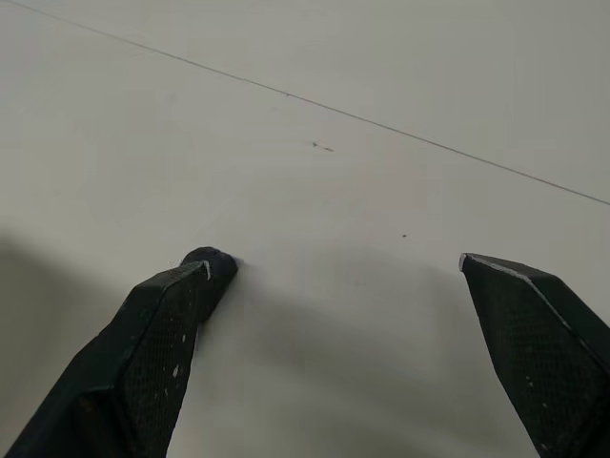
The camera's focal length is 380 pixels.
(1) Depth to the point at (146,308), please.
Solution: 0.069 meters
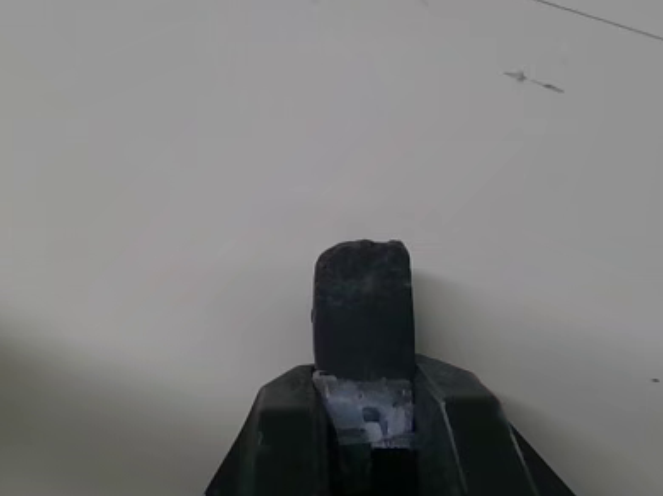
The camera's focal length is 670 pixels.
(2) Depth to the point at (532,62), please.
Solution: 0.146 meters
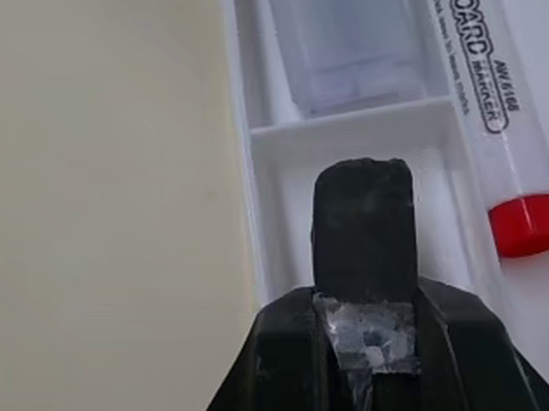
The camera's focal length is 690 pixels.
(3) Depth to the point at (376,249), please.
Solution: 0.097 meters
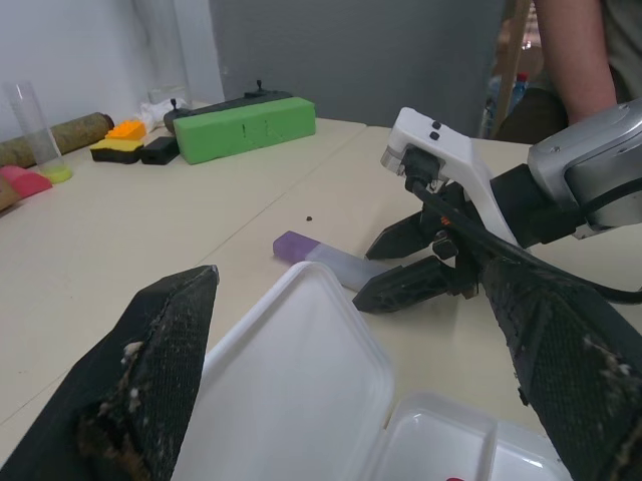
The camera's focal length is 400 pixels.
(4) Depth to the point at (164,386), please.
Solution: 0.067 meters
